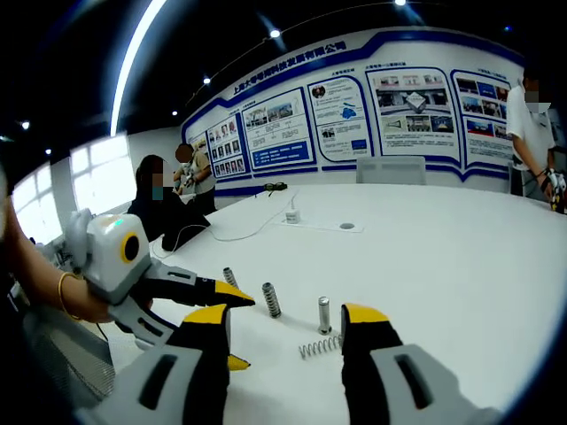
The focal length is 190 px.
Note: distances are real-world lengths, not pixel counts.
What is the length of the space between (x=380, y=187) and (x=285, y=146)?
1.90 m

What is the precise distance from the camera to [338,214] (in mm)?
585

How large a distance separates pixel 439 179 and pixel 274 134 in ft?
7.40

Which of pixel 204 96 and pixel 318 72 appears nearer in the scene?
pixel 318 72

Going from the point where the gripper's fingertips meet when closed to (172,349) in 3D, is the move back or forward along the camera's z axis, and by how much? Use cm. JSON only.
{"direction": "back", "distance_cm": 7.9}

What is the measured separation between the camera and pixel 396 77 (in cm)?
129.6

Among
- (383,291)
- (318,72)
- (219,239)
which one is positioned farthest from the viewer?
(318,72)

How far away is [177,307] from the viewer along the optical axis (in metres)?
0.27

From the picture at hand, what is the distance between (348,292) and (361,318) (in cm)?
20.3

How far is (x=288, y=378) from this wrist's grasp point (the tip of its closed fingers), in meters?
0.11

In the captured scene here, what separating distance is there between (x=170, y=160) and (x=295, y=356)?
503.5 centimetres

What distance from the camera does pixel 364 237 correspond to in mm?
411

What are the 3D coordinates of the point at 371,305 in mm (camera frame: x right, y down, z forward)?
(119, 122, 221)

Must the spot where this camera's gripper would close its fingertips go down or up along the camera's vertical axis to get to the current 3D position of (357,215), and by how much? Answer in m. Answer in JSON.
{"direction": "up", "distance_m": 0.072}

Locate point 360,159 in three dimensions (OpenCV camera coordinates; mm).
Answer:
(447, -360, 1033)

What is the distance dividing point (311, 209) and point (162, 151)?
469.3 cm

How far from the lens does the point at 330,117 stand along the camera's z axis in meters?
1.96

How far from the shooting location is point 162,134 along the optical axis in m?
3.58

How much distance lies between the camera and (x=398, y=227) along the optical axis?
16.44 inches

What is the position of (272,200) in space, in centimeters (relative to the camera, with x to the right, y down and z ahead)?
(-7.2, -9.3, 93.2)

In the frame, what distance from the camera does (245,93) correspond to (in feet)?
8.09

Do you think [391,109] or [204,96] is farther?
[204,96]

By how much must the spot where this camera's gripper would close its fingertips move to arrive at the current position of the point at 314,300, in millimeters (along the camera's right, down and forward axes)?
(38, 61, 133)

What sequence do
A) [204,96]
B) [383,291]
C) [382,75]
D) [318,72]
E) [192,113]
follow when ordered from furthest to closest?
[192,113] → [204,96] → [318,72] → [382,75] → [383,291]

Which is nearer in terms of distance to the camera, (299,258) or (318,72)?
(299,258)

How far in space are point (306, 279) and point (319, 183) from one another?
2.23 meters

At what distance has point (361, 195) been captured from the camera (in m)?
0.76
